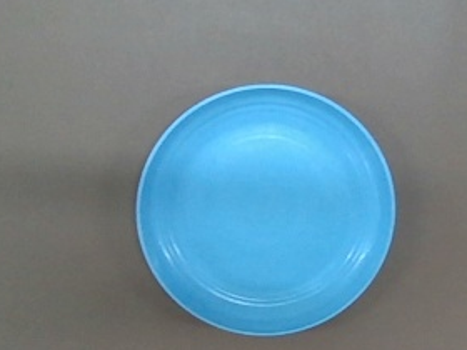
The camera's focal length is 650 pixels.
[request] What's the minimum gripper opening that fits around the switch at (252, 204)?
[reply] no switch visible
